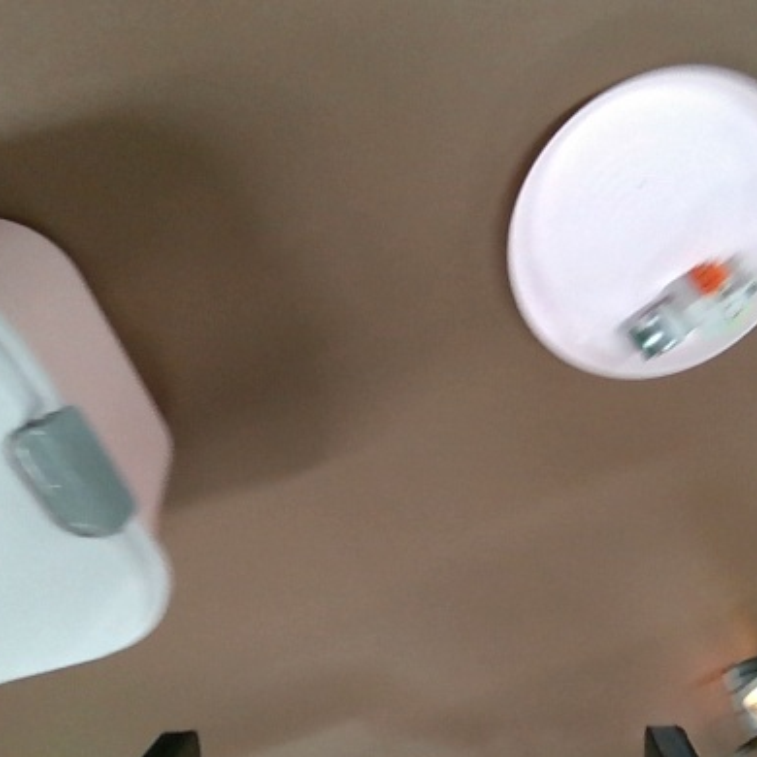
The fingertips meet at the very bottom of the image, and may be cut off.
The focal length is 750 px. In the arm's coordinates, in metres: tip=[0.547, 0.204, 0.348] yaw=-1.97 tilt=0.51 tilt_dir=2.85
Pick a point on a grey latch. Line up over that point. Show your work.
Grey latch: pixel (57, 451)
Where the gripper would land: (414, 226)
Gap right in the image ≈ -0.164 m
Gap up in the image ≈ -0.044 m
Image right, in the arm's axes = (cos(yaw), sin(yaw)) = (cos(-1.97), sin(-1.97)) = (-0.389, -0.921)
Image up, in the arm's axes = (-sin(yaw), cos(yaw)) = (0.921, -0.389)
Move = gap right · image right + gap up · image up = -0.164 · (-0.389, -0.921) + (-0.044) · (0.921, -0.389) = (0.023, 0.168) m
Target = tip + move = (0.547, 0.204) + (0.023, 0.168) = (0.570, 0.372) m
Distance to move = √(0.023² + 0.168²) = 0.170 m
Already lined up (within 0.02 m)? 0.170 ≥ 0.02, so no
